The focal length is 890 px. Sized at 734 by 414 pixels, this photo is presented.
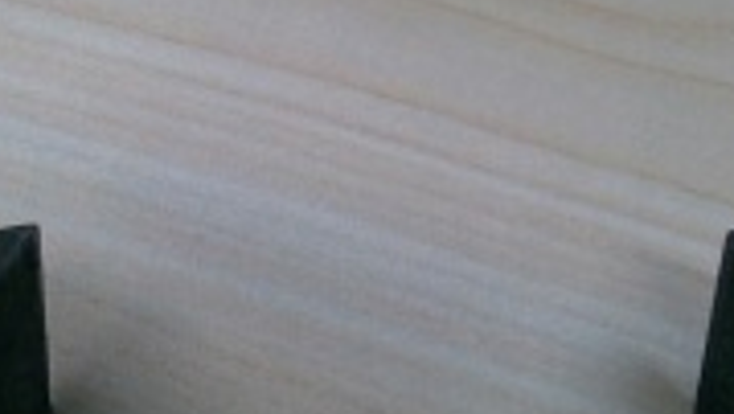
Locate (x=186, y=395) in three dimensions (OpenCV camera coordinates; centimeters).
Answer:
(-2.1, 2.2, 10.2)

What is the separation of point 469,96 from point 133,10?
0.168 ft

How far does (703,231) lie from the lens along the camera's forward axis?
11.8 cm

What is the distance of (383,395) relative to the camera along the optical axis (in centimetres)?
10.4

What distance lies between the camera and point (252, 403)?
0.102 m

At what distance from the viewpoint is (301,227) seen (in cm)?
11.4

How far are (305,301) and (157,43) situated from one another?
0.152 feet

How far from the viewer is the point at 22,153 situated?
117 mm

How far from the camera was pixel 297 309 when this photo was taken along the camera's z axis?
0.108 metres

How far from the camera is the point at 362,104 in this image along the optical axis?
0.125 m

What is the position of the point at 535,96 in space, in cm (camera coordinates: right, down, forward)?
(2.3, -1.6, 12.8)

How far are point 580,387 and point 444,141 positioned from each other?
37mm

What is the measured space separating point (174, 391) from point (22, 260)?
0.029 meters

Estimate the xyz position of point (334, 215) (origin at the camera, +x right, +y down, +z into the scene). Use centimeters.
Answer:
(-0.5, 0.1, 11.6)

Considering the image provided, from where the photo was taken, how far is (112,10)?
13.0 centimetres

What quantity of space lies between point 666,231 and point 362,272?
39mm

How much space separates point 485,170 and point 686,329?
0.032 metres

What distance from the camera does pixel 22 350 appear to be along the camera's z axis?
0.080 meters
